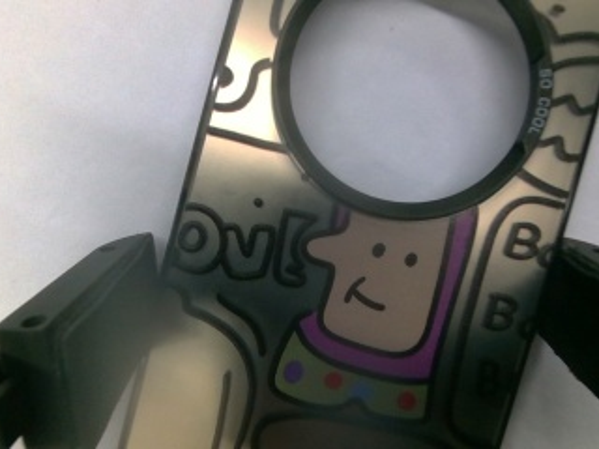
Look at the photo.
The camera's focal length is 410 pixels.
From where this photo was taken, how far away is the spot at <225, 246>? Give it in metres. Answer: 0.078 metres.
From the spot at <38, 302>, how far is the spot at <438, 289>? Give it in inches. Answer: About 2.8 inches.
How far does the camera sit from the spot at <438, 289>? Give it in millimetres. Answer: Estimated at 85 millimetres.
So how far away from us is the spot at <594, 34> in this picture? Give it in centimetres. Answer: Roughly 8.3 centimetres from the viewpoint.
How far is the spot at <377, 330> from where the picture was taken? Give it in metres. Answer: Approximately 0.085 metres.
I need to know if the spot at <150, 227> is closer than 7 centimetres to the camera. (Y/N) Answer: N.
